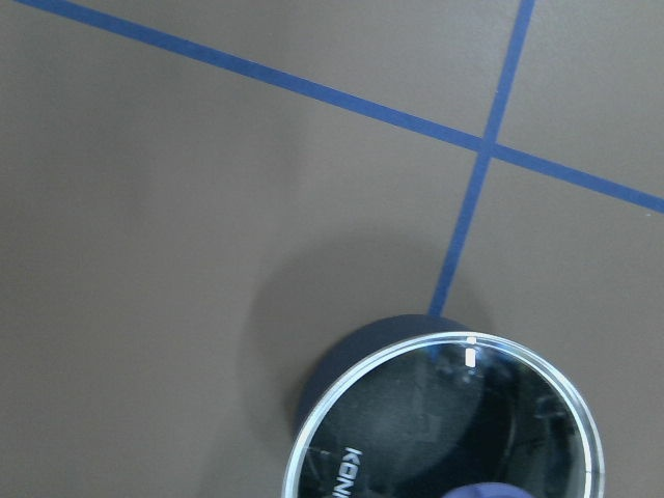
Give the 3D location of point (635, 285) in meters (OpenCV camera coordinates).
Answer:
(0.223, 0.026, 0.354)

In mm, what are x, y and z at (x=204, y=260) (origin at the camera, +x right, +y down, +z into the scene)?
(-85, 7, 321)

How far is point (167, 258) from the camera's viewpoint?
318 millimetres

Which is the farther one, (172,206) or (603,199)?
(603,199)

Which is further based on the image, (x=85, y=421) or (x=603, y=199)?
(x=603, y=199)

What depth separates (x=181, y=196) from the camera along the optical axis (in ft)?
1.039

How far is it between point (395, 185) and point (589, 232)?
14.7cm

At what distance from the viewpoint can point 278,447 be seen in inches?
13.10

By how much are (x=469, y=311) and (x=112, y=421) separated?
0.255 m

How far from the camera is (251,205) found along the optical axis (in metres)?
0.322

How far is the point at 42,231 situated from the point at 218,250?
0.112 meters

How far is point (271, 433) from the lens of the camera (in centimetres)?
33.2

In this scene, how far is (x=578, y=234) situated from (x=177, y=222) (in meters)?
0.281

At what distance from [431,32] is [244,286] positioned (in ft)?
0.702

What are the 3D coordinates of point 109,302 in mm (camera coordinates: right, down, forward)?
(-146, 34, 316)

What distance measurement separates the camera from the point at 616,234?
13.77 inches

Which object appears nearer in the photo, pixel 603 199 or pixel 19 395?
pixel 19 395

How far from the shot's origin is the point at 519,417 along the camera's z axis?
0.321m

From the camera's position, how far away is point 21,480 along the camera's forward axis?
1.039ft

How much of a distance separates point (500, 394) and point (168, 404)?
22.4 cm

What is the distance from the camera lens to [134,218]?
0.314m
